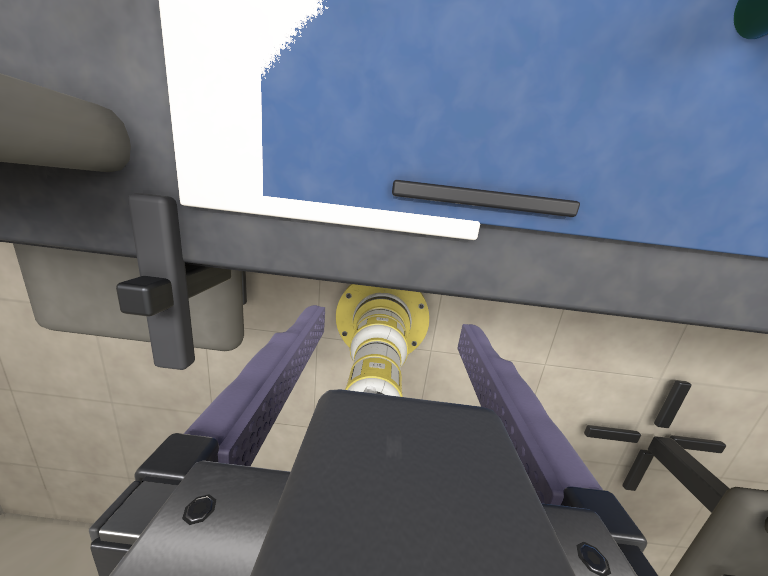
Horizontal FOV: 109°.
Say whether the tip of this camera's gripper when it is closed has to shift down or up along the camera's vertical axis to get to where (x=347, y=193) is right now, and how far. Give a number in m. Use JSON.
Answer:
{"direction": "up", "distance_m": 0.160}

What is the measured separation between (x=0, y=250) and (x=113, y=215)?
61.32 inches

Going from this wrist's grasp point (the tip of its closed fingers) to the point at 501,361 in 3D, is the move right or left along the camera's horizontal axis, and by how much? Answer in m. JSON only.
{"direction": "right", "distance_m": 0.048}

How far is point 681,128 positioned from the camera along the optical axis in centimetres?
36.0

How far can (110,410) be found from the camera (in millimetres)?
1522

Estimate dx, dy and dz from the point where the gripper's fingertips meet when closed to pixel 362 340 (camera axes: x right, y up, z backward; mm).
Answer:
(-78, -155, -783)

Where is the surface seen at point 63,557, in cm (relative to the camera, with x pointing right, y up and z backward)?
(-189.0, -159.0, -164.0)

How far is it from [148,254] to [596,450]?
202.8cm

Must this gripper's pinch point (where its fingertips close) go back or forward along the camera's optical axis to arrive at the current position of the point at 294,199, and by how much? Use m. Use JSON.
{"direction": "forward", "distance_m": 0.240}

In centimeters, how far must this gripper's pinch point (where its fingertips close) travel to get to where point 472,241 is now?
31.0

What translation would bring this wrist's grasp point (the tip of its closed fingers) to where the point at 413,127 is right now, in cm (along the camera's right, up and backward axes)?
(3.5, 23.9, -20.6)

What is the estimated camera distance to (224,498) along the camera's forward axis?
49 millimetres

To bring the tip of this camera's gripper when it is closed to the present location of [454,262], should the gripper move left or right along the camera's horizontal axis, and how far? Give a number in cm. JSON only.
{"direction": "right", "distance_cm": 10.7}

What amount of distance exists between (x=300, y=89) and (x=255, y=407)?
41.4cm

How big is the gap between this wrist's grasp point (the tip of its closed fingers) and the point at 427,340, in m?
1.187

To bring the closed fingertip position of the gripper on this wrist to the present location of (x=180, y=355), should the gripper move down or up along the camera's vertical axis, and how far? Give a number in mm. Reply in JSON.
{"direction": "down", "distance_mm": 94}

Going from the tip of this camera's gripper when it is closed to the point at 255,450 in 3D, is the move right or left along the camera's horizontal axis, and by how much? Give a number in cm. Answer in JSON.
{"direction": "left", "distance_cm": 4.4}

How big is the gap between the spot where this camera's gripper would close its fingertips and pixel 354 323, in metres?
1.033

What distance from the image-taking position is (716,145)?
0.365 metres

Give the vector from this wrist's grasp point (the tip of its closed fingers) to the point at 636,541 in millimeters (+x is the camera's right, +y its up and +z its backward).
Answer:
(49, -30, 108)
